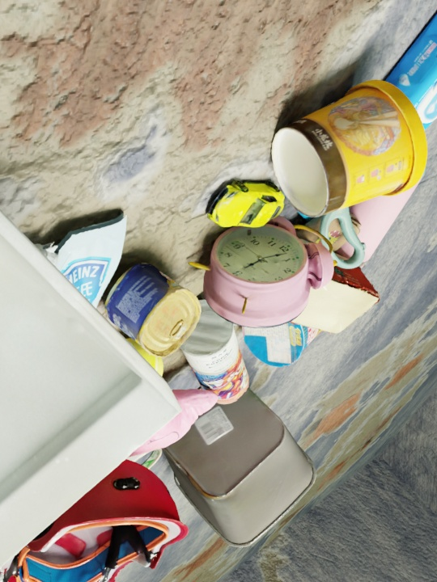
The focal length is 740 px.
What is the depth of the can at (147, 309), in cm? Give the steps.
Edges: (115, 283), (190, 335)
True size parallel to the image plane ≈ 9.2 cm
Size in pixels = √((190 - 115)² + (335 - 283)²) = 91 px
Depth = focal length × true size / size in pixels = 740 × 9.2 / 91 = 74.8 cm
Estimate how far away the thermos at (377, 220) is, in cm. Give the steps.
Edges: (413, 187), (363, 262)
True size parallel to the image plane ≈ 11.9 cm
Size in pixels = √((413 - 363)² + (262 - 187)²) = 90 px
Depth = focal length × true size / size in pixels = 740 × 11.9 / 90 = 97.8 cm
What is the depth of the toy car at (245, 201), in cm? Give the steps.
Edges: (208, 204), (284, 203)
True size parallel to the image plane ≈ 7.9 cm
Size in pixels = √((284 - 208)² + (204 - 203)²) = 76 px
Depth = focal length × true size / size in pixels = 740 × 7.9 / 76 = 76.9 cm
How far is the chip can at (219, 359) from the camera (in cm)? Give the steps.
Edges: (199, 302), (248, 388)
True size parallel to the image plane ≈ 12.7 cm
Size in pixels = √((248 - 199)² + (388 - 302)²) = 99 px
Depth = focal length × true size / size in pixels = 740 × 12.7 / 99 = 94.9 cm
